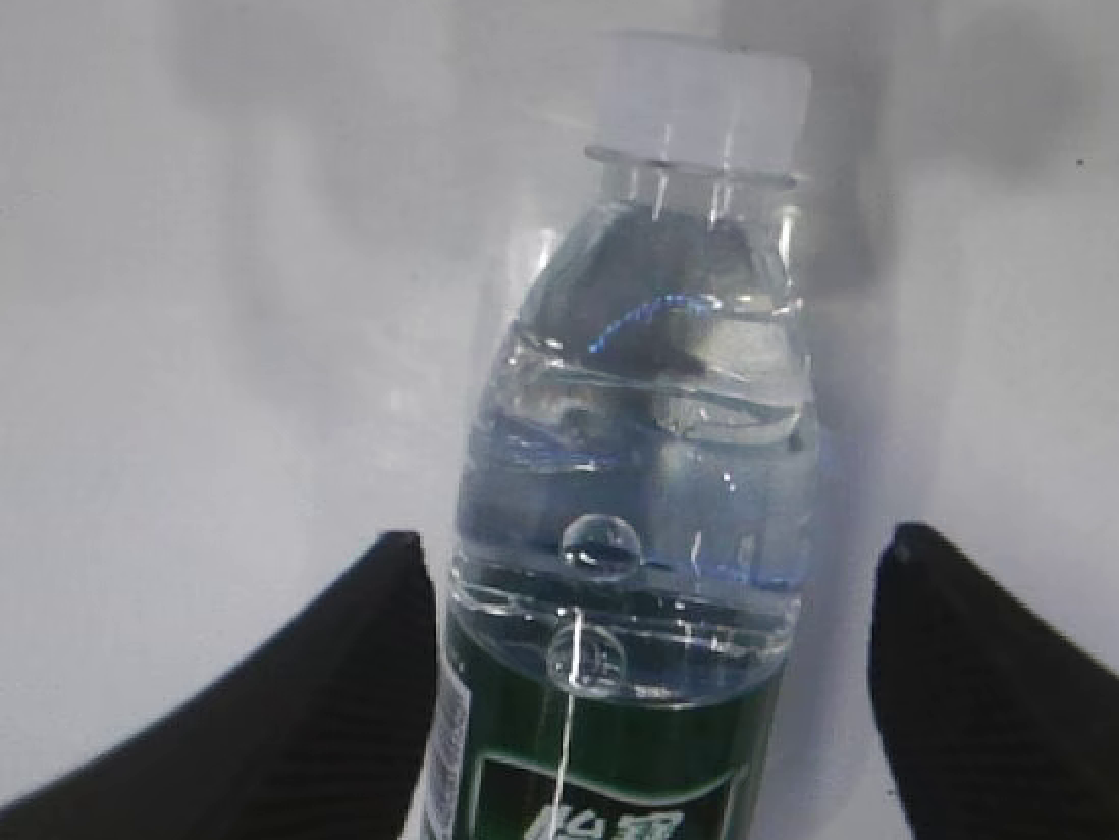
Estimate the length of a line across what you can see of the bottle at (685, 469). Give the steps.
Physical size ≈ 6.2 cm
Endpoints: (469, 444), (811, 484)
Size in pixels = √((811 − 469)² + (484 − 444)²) = 344 px
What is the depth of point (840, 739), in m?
0.207
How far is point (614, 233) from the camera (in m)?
0.150
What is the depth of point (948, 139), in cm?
17.3
